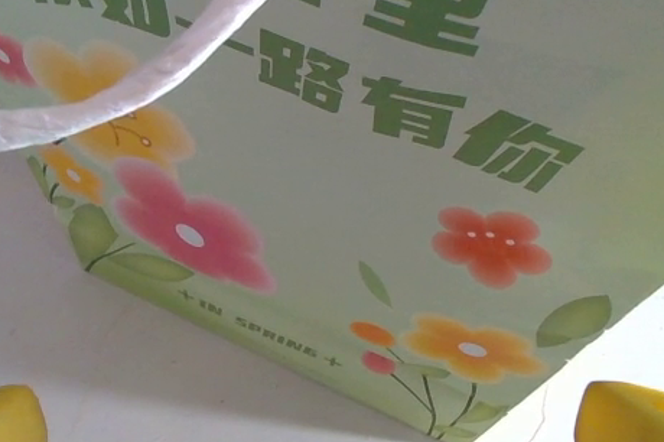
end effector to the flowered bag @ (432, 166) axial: 45 millimeters
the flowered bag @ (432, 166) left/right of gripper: right
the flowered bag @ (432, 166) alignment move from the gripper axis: 27 millimeters right and 26 millimeters up
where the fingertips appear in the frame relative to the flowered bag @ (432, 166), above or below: below
